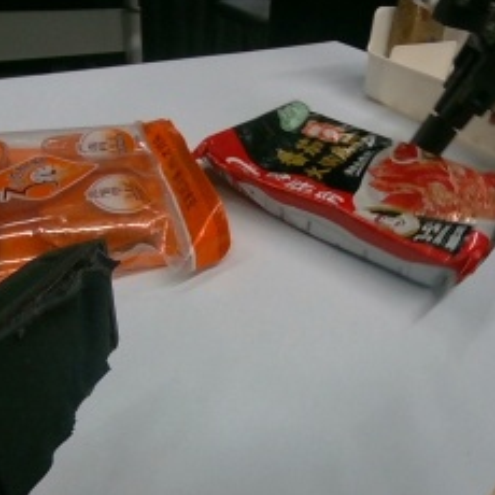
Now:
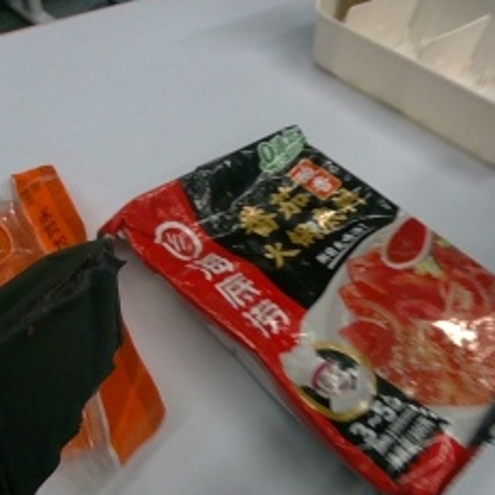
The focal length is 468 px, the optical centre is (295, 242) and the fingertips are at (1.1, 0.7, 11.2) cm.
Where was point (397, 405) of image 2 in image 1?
[437, 225]
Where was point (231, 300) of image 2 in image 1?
[300, 190]
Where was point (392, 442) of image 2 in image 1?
[443, 238]
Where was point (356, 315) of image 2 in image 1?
[388, 192]
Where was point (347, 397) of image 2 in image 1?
[402, 227]
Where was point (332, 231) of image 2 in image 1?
[348, 157]
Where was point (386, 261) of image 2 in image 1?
[396, 161]
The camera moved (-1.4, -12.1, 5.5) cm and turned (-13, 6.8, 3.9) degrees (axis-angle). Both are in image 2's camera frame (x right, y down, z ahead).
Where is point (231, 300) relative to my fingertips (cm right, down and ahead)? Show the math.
Same point in image 1: (300, 190)
Lens distortion: small
Without the rotation = (300, 190) rotated by (13, -6.8, -3.9) degrees = (235, 79)
Shift in y = 79 - 300 = -221 px
Pixels from centre = 79 - 242 = -163 px
Depth = (focal length * move down - pixels from centre * move ahead) / shift = (468 * (-12.1) - (-163) * 5.5) / (-221) = (-5662.8 - (-896.5)) / (-221) = -4766.3 / (-221) = 21.6 cm
Right of the camera = (x - centre x) * depth / focal length = (231 - 295) * 21.6 / 468 = -3.0 cm
Down from the camera = (y - centre y) * depth / focal length = (300 - 242) * 21.6 / 468 = 2.7 cm
From the fingertips = (right, down, depth) - fingertips = (-3.0, 2.7, 21.6) - (1.1, 0.7, 11.2) = (-4.1, 2.0, 10.4) cm
Is that point where the fingertips would close? no
